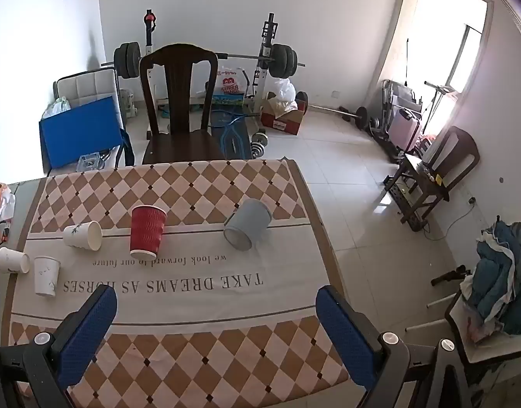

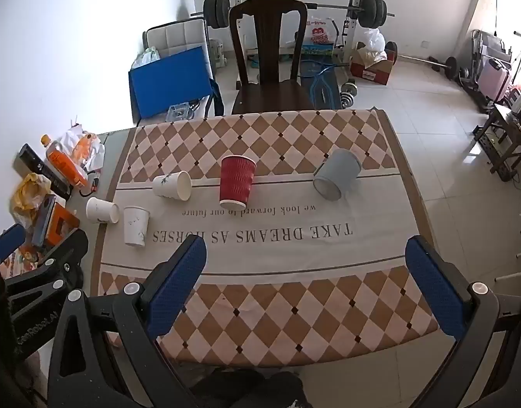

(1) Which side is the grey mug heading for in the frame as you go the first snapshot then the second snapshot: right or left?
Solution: right
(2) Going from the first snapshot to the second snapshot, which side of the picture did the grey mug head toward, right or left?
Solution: right
